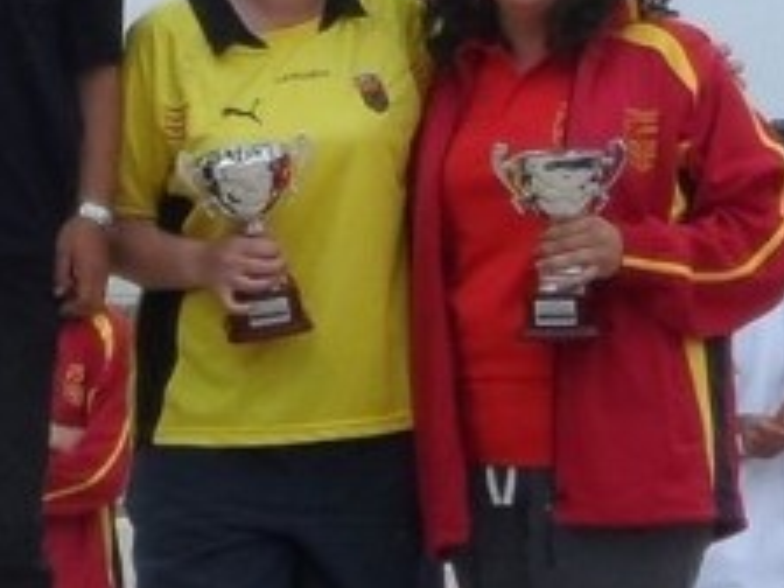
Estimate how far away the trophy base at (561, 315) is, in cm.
468.4
